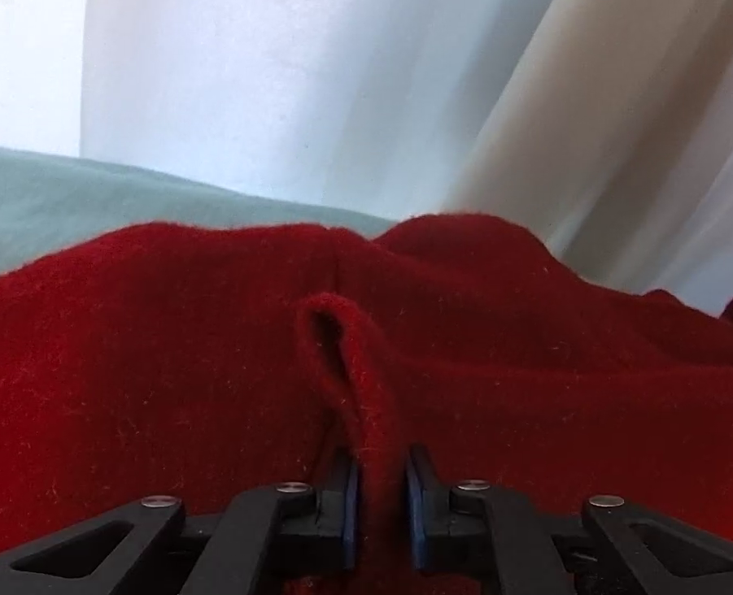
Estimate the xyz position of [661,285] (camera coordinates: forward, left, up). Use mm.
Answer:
(349, -183, 8)

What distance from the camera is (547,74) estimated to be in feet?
0.809

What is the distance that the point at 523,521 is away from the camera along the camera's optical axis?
0.087m

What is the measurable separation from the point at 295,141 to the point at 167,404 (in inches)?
6.66

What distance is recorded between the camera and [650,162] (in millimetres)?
295

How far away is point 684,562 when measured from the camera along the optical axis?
7.5cm

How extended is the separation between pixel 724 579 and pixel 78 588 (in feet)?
0.272

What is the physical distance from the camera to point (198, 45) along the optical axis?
0.824 feet

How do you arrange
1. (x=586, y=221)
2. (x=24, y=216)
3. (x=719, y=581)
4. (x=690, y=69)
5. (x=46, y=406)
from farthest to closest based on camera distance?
(x=586, y=221)
(x=690, y=69)
(x=24, y=216)
(x=46, y=406)
(x=719, y=581)

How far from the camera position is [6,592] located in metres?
0.061

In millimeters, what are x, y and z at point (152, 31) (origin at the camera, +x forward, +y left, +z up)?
(245, 96, 120)

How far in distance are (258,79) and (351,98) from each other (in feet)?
0.144

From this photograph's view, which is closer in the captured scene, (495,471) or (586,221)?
(495,471)

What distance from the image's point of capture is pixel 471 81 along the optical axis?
0.861 ft

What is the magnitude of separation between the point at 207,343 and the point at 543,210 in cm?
20.3

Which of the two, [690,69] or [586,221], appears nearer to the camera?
[690,69]

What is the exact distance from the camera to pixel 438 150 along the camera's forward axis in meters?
0.288

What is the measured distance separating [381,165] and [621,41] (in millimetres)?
129

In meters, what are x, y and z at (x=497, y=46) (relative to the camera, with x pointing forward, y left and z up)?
(0.250, -0.057, 0.111)

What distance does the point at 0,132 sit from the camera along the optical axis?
0.276 meters

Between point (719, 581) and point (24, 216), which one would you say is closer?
point (719, 581)

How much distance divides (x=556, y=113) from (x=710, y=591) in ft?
0.770

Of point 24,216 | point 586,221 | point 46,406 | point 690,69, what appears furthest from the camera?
point 586,221
